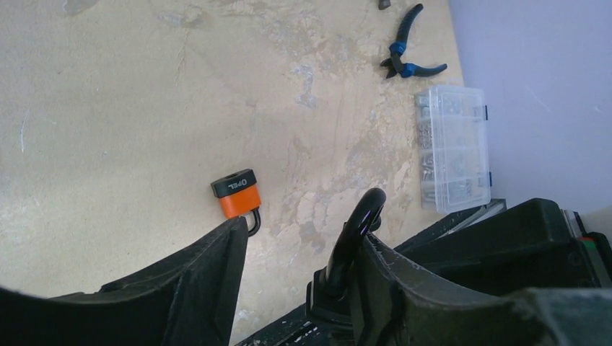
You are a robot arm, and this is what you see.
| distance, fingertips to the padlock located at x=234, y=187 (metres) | 0.191 |
